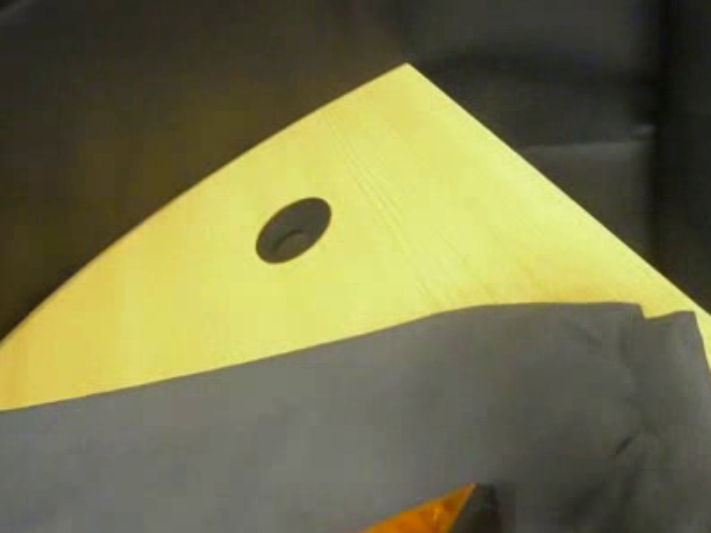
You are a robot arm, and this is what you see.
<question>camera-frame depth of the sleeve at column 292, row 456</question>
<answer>approximately 25.3 cm</answer>
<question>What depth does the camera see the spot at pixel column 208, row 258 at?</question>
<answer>approximately 39.1 cm</answer>
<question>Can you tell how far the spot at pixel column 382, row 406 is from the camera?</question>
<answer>approximately 24.7 cm</answer>
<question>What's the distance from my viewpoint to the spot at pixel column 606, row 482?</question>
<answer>approximately 17.2 cm</answer>
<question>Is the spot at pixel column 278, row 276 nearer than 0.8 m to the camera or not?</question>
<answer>yes</answer>
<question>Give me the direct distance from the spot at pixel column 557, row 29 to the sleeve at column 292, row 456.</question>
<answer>approximately 42.0 cm</answer>
